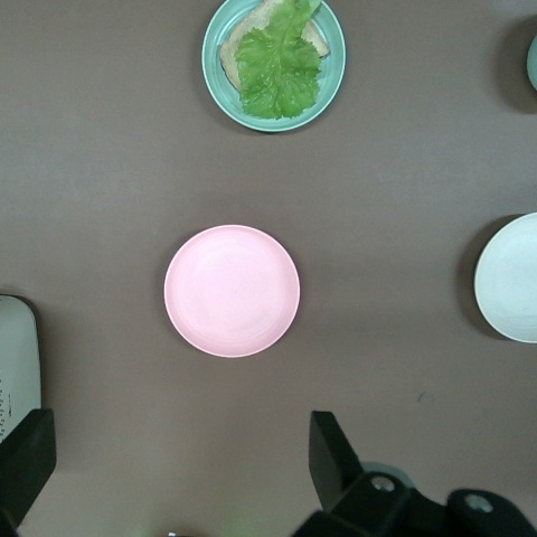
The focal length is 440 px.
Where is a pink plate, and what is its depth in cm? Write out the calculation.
Location: (232, 290)
Opposite edges: (165, 291), (299, 291)
Span in pixels = 299 - 165 = 134 px
True span ~ 20.0 cm
Distance = focal length * true span / span in pixels = 440 * 20.0 / 134 = 65.7 cm
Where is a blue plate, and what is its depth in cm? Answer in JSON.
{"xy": [212, 62], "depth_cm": 60.5}
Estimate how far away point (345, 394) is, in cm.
69.5
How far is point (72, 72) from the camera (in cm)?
62.1
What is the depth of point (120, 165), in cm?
64.1
